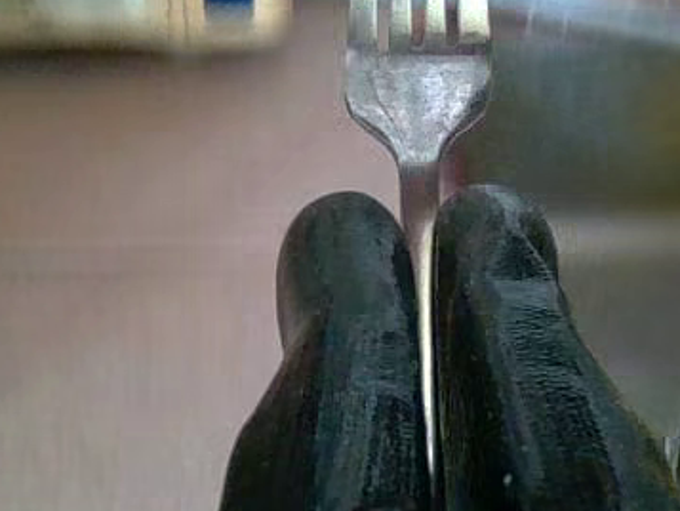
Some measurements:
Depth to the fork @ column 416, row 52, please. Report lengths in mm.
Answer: 120 mm
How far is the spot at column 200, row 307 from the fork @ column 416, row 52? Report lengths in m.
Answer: 0.121 m
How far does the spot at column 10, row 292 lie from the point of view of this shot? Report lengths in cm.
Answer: 22.1 cm
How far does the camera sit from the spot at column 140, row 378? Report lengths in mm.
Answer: 201 mm
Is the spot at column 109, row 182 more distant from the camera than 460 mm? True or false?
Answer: False
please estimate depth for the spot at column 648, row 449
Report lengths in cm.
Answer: 6.2 cm
